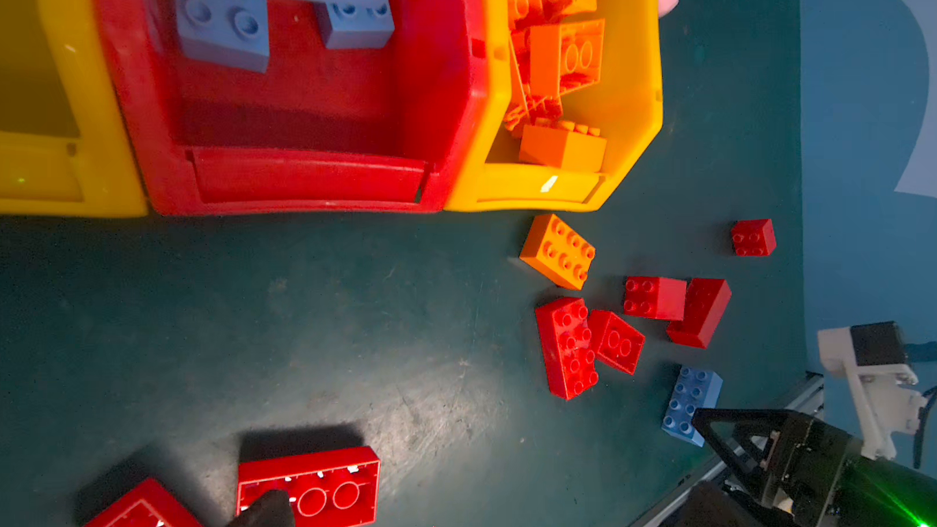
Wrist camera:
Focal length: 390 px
[request] Within the camera frame, is the blue brick near [696, 389] situated up or down from the orange brick near [558, 252]?
[reply] down
[request] Which way must the blue brick near [696, 389] move to be centred horizontally in the photo, right or left?
[reply] left
[request] Considering the gripper fingers open to 70 millimeters, is the orange brick near [558, 252] too wide to fit between them? (yes/no)
[reply] No.
